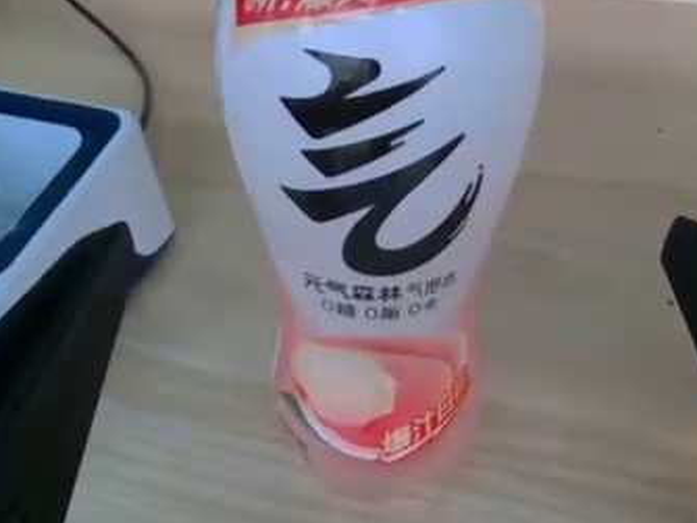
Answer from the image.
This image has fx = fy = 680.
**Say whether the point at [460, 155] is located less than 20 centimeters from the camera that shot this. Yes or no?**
Yes

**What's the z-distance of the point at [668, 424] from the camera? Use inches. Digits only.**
9.6

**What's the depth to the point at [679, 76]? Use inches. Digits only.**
15.7

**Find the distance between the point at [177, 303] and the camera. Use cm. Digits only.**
29.3

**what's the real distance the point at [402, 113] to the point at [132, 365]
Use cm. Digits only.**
19.8

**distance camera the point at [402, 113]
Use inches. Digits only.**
4.3

